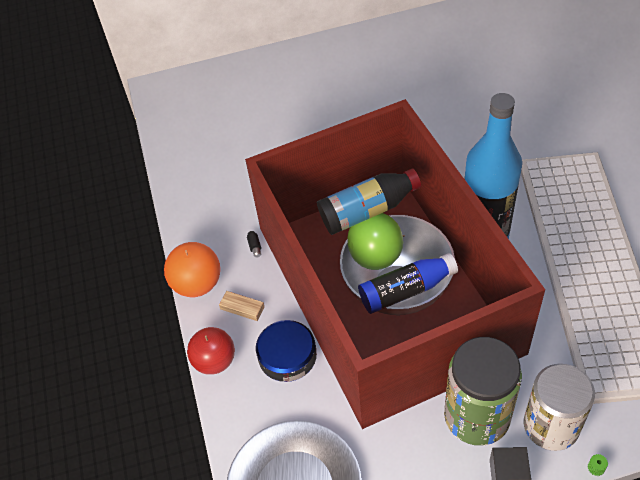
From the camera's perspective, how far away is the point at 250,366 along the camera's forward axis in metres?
1.21

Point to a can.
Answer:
[286,350]

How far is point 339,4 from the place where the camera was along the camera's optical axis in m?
1.59

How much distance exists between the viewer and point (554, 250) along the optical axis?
4.167 feet

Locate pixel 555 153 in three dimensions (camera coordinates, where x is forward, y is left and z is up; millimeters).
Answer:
(1405, -393, 144)

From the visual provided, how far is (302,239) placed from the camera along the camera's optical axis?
4.377 ft

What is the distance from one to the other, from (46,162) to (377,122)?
4.883 ft

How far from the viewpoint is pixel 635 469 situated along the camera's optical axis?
42.63 inches

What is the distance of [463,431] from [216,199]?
0.57 m

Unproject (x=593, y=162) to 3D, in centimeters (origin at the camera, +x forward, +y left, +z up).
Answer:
(136.5, -44.3, 12.6)

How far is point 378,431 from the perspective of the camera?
1.14 meters

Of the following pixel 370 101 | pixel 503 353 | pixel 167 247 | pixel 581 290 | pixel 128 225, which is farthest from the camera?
pixel 128 225

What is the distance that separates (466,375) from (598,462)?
0.742 ft

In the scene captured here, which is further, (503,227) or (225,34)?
(225,34)

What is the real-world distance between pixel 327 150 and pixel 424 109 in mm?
299

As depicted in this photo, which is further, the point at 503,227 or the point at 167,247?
the point at 167,247

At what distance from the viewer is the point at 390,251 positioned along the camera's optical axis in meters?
1.19

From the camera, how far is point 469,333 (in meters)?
1.06
